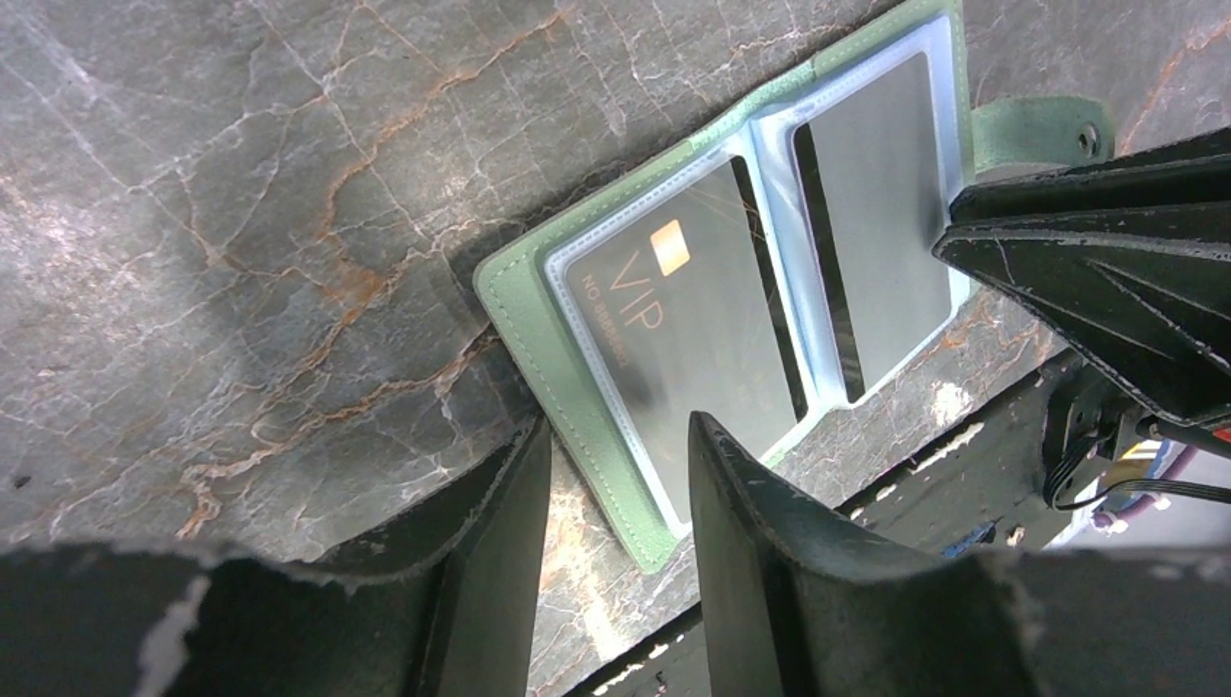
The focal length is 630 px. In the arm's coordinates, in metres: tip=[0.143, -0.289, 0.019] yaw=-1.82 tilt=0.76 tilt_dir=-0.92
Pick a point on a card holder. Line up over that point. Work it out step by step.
Card holder: at (732, 291)
Going straight down, the gripper lands at: (608, 422)
Error right in the image ≈ 0.035 m
Error up in the image ≈ 0.029 m
Image right, in the arm's axes = (cos(yaw), sin(yaw)) = (cos(-1.82), sin(-1.82)) = (-0.247, -0.969)
Image up, in the arm's axes = (-sin(yaw), cos(yaw)) = (0.969, -0.247)
Move = error right × image right + error up × image up = 0.035 × (-0.247, -0.969) + 0.029 × (0.969, -0.247) = (0.019, -0.041) m
Goal = tip + move = (0.143, -0.289) + (0.019, -0.041) = (0.162, -0.330) m
Distance to move = √(0.019² + (-0.041)²) = 0.045 m
Lined up already (within 0.02 m)? 0.045 ≥ 0.02, so no
